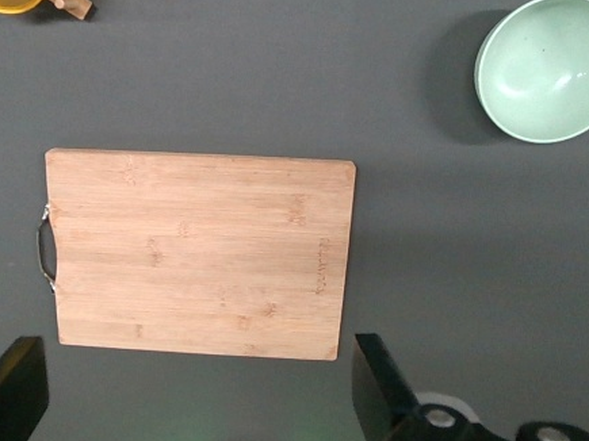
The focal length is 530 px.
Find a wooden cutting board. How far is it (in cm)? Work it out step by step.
Position in the image: (201, 253)
Opposite edges: (55, 247), (345, 261)
Apparent size = √((345 − 55)² + (261 − 247)²) = 290 px
Physical size ≈ 32.4 cm
Distance from the camera = focal length × physical size ÷ apparent size = 530 × 32.4 ÷ 290 = 59.2 cm
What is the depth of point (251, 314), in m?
0.60
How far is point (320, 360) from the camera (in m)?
0.61
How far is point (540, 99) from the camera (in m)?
0.52
